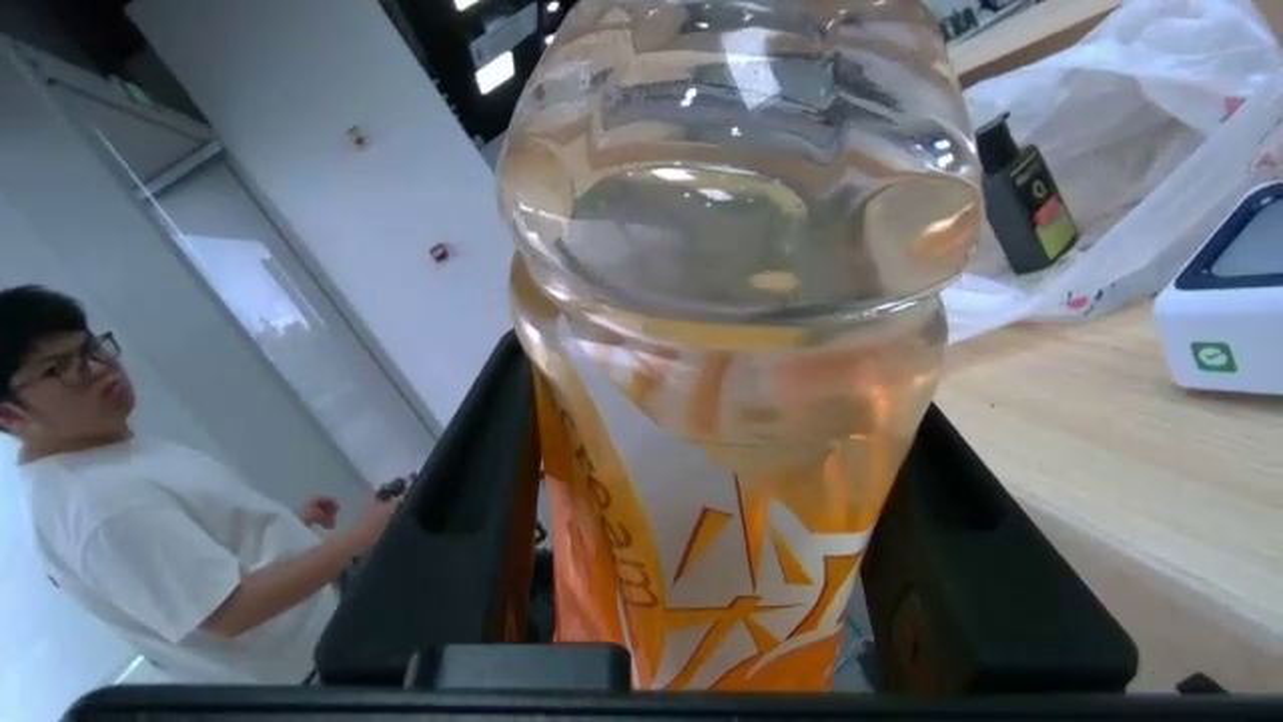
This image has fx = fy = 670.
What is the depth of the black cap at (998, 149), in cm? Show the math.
True size ~ 4.0 cm
Endpoints: (990, 121), (1004, 169)
Size in the image = sqrt((1004 - 990)**2 + (169 - 121)**2) = 50 px
Distance = focal length * true size / size in the image = 670 * 4.0 / 50 = 53.6 cm
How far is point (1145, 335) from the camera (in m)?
0.389
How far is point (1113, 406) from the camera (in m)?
0.356
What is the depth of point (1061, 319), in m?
0.451
